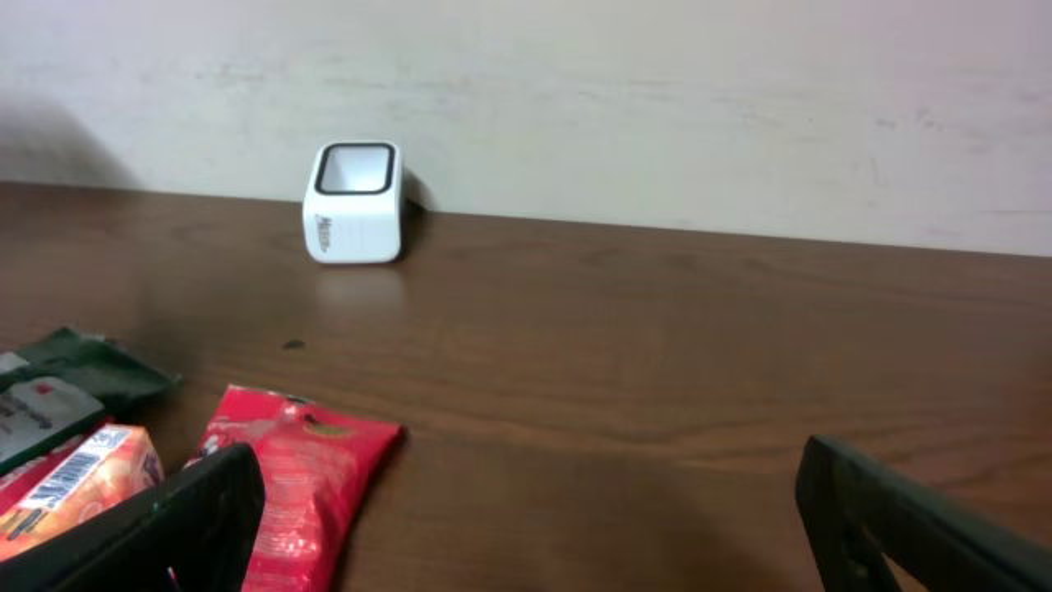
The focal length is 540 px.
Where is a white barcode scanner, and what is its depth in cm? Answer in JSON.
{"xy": [352, 203], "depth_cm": 47.8}
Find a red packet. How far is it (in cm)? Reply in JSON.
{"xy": [319, 449], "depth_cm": 26.8}
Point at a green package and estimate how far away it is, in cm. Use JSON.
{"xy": [74, 380], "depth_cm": 33.5}
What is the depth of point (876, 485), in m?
0.076
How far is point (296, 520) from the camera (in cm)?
23.7
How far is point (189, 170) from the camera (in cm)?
64.0
